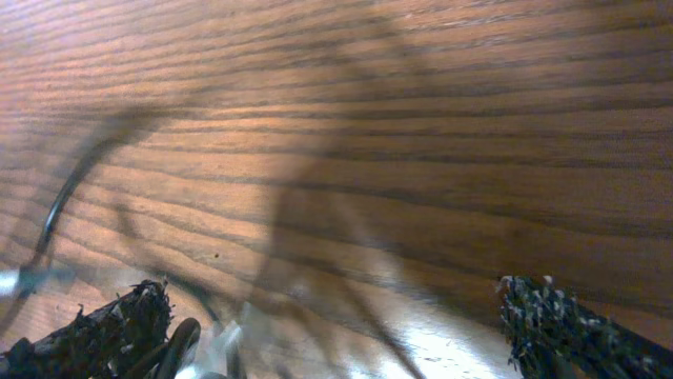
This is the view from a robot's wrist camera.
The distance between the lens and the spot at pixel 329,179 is 12 centimeters.
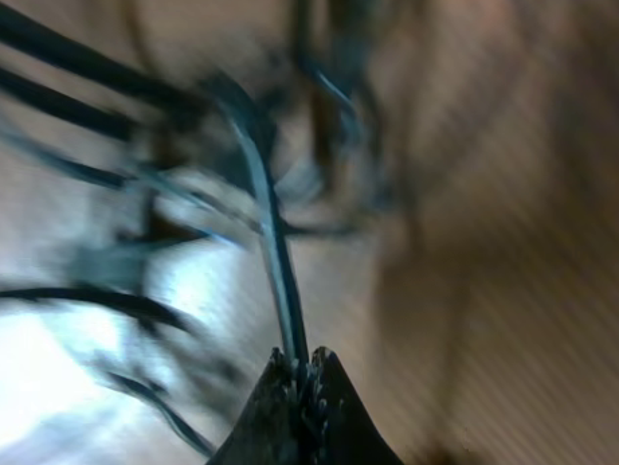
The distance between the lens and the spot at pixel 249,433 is 7 centimeters.
